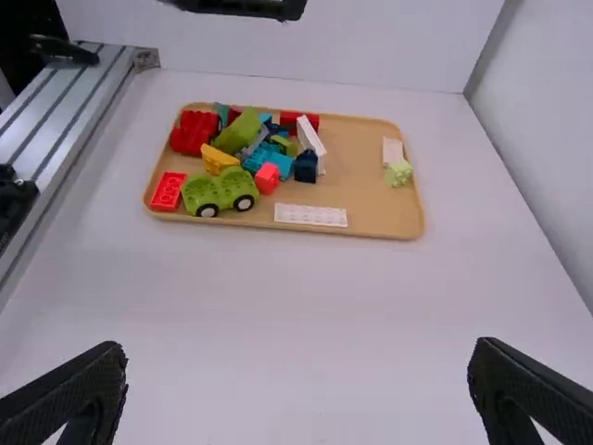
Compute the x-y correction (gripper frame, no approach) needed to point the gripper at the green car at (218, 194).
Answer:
In the gripper's own frame, pointing the fingers straight at the green car at (218, 194) calls for a shift of 4.1 inches to the left and 3.7 inches down.
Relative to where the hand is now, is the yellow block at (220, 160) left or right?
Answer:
I'm going with left.
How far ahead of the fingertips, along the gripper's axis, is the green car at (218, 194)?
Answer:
Still 14.4 inches.
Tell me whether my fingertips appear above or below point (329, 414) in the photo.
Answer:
The fingertips appear above point (329, 414) in the photo.
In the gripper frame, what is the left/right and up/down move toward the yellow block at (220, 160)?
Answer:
The gripper should go 4.3 inches to the left and 2.5 inches down.
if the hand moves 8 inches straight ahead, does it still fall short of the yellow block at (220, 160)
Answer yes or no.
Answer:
Yes.
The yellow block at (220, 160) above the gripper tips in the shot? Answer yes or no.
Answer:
Yes.
